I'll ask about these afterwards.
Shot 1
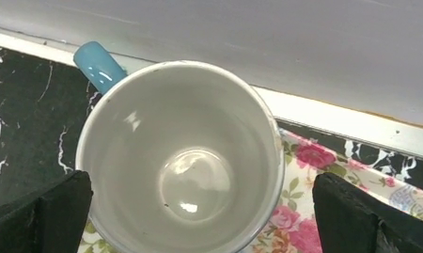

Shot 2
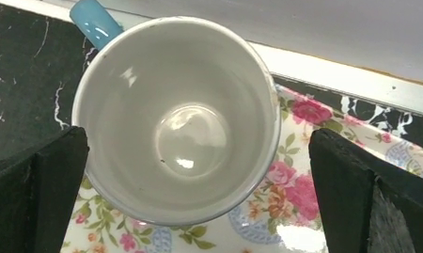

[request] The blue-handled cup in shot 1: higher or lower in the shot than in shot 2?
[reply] lower
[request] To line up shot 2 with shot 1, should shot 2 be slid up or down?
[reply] down
